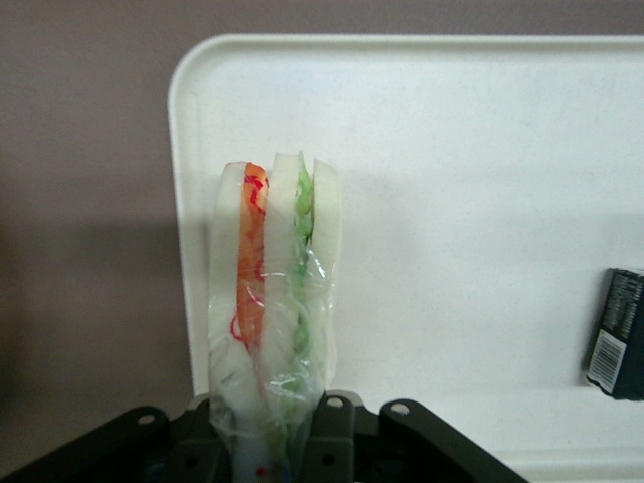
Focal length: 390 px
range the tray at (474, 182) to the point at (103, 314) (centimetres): 23.0
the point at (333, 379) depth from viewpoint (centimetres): 24.4
